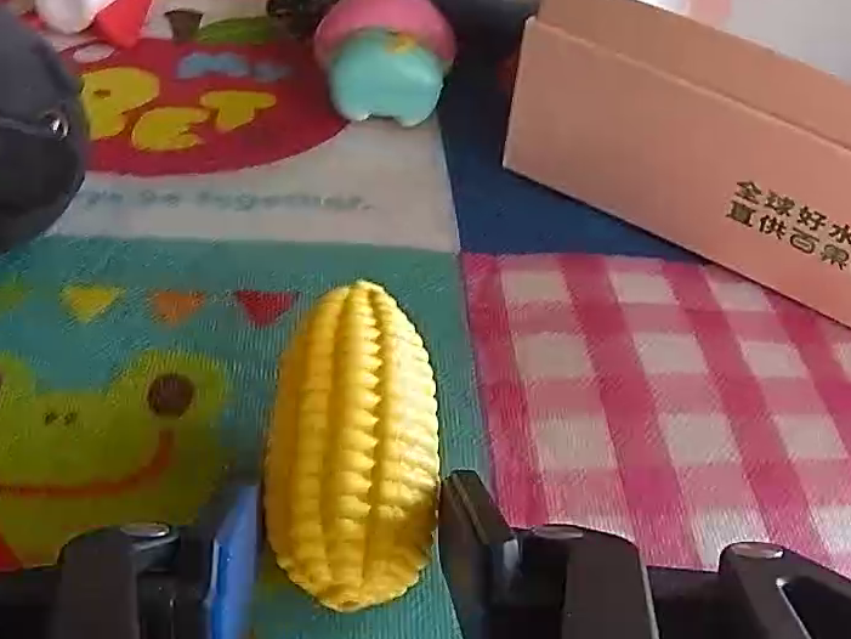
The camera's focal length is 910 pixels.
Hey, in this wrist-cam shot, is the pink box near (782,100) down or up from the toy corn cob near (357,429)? up
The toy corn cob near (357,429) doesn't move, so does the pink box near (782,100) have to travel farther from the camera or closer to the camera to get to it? closer
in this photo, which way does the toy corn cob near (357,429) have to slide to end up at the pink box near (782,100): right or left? right
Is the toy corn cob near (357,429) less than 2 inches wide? Yes.
